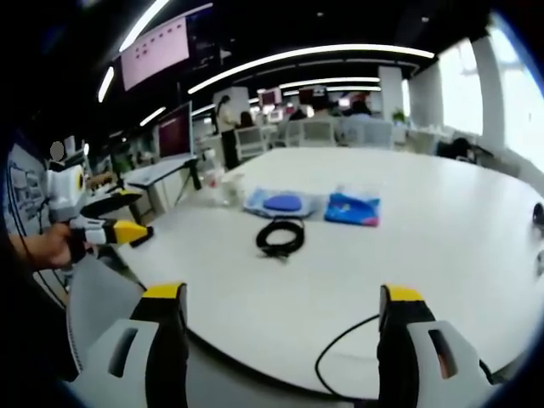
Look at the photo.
the spot at pixel (314, 121) or the spot at pixel (263, 250) nearer camera: spot at pixel (263, 250)
distance camera to the spot at pixel (340, 227) (meters): 0.39
sensor-to-spot at pixel (241, 175) distance (meters): 0.55
the spot at pixel (342, 229) depth value (meters): 0.38
